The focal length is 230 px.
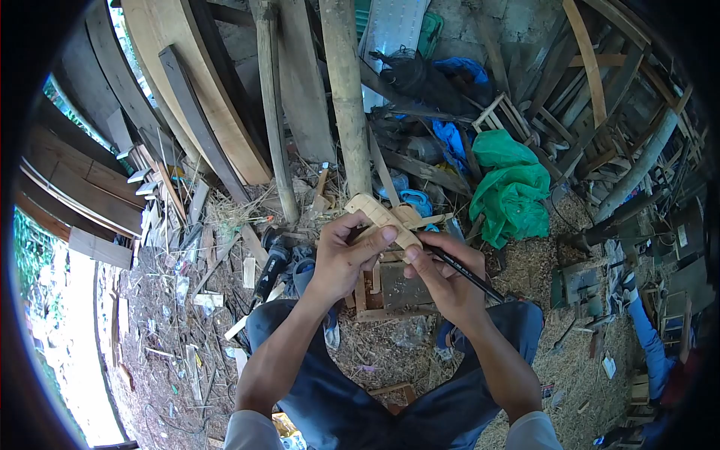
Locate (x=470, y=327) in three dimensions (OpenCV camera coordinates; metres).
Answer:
(0.112, 0.105, 0.222)

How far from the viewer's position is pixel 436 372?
701mm

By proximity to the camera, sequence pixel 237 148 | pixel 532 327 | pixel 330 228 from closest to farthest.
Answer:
pixel 330 228
pixel 532 327
pixel 237 148

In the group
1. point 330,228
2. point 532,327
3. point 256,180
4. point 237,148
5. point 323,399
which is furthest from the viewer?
point 256,180

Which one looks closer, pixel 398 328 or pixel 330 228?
pixel 330 228

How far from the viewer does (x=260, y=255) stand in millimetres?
835

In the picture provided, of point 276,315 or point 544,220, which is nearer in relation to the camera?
point 276,315

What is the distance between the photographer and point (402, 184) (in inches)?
32.89

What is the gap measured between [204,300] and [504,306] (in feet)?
3.61

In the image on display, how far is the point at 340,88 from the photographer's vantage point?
50.8cm

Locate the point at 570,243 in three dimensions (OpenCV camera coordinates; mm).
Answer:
(810, 49, 662)

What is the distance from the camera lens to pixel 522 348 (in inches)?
11.11

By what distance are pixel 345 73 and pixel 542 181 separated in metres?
0.72

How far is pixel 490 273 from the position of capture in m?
0.77

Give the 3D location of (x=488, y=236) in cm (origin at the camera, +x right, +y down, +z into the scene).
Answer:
(39.8, 1.5, 69.8)

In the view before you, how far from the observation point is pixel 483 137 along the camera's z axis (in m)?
0.71

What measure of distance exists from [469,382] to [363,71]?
1.00m

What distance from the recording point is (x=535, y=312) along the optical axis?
0.30 m

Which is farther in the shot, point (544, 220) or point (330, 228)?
point (544, 220)

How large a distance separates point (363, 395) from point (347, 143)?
0.66 meters

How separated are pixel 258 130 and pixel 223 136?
0.686 feet

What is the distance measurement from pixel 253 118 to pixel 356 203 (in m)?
0.91

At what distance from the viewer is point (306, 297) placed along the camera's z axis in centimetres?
25.7
